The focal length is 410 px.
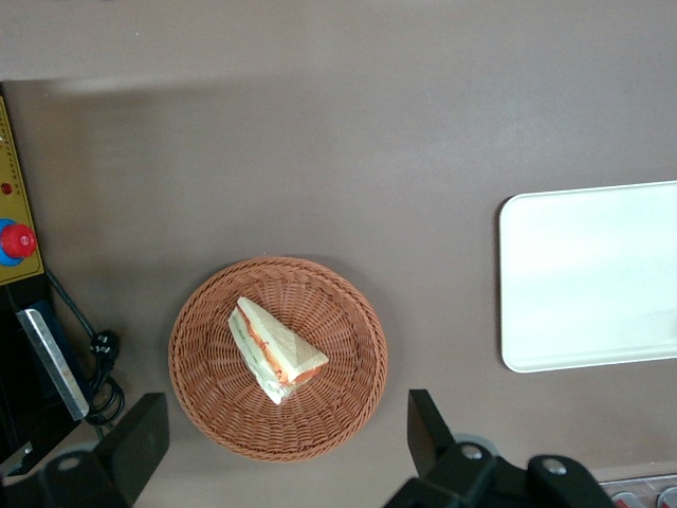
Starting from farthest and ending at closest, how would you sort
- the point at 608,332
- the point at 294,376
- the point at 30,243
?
the point at 608,332, the point at 30,243, the point at 294,376

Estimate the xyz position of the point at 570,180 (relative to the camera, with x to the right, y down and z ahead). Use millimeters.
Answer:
(321, -111, 573)

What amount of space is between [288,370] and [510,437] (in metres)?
0.393

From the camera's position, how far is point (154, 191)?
0.564 meters

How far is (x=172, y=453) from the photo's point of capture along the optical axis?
2.072ft

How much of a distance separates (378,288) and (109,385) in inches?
16.66

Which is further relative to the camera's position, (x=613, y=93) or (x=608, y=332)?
(x=608, y=332)

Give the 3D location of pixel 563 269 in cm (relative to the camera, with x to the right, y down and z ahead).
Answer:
(32.1, 1.4, 59.2)

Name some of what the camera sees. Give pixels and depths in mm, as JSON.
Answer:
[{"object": "cream tray", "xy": [582, 275], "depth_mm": 594}, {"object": "round reddish-brown basket", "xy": [339, 318], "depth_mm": 586}, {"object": "sandwich", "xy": [278, 351], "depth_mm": 497}]

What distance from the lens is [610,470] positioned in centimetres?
65.0

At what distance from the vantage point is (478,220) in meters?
0.581

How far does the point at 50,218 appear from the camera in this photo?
56.7 centimetres

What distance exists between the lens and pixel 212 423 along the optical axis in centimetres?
57.5

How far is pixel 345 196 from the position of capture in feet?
1.873

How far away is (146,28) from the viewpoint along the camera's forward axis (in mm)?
529

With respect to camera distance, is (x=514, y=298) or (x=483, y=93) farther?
(x=514, y=298)

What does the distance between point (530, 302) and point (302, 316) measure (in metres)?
0.334

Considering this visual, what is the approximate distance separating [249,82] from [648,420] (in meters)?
0.780
